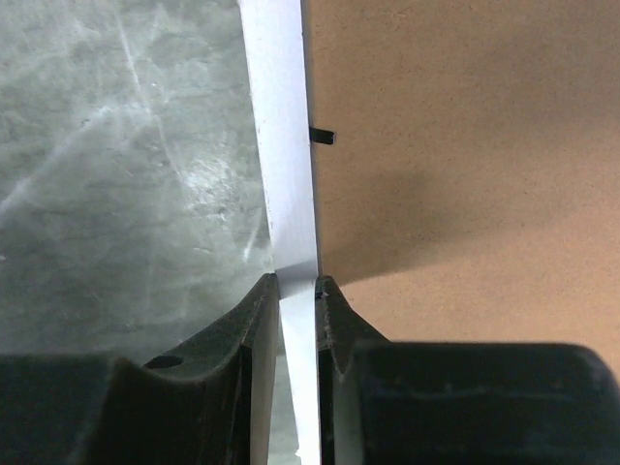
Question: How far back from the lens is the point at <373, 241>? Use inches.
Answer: 6.0 inches

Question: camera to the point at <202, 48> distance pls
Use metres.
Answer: 0.123 metres

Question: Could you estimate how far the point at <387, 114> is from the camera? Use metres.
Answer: 0.129 metres

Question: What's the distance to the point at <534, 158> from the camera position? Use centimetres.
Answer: 13.5 centimetres

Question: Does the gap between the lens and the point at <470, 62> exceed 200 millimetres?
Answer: No

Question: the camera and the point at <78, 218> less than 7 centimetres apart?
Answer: No

